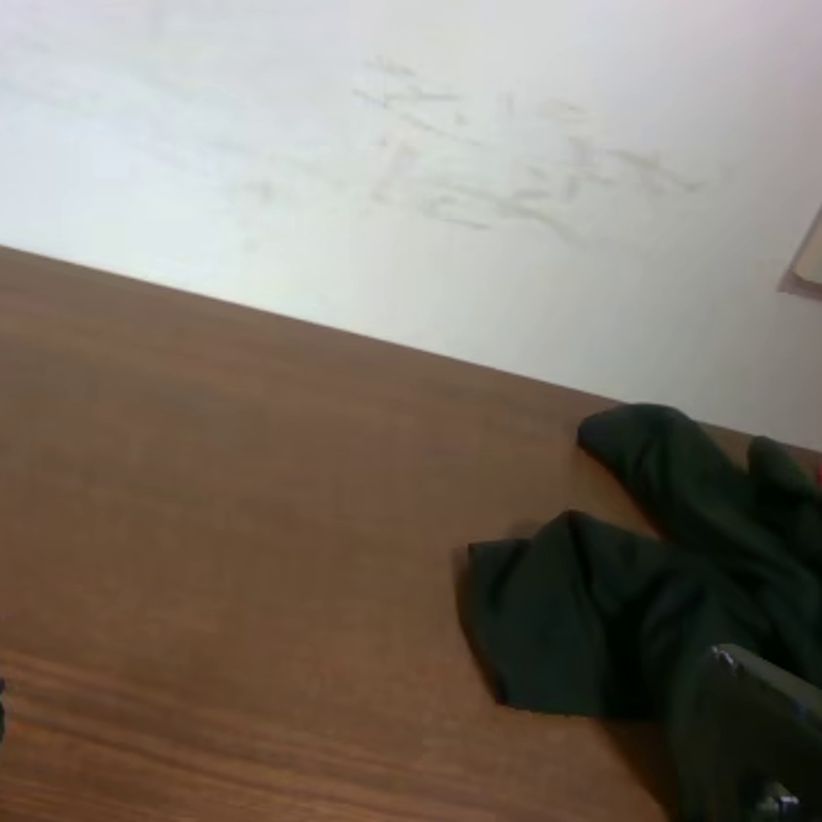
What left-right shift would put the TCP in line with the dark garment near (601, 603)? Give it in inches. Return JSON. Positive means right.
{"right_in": 5.0}

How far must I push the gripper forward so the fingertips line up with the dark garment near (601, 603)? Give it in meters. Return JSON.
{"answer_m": 0.223}

